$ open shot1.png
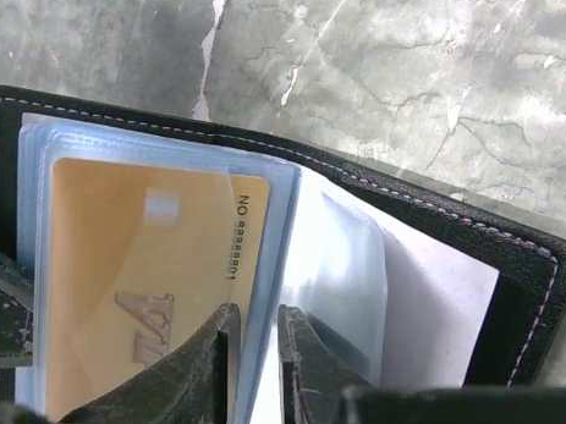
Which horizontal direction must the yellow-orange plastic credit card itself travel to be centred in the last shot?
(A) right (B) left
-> (A) right
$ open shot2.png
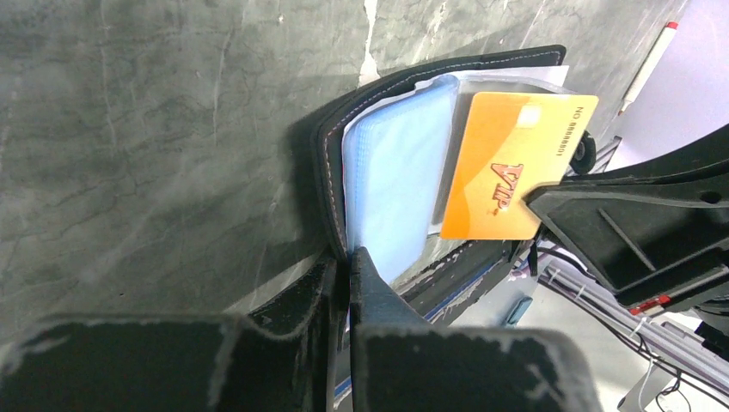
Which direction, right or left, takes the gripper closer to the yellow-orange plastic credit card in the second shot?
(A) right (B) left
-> (A) right
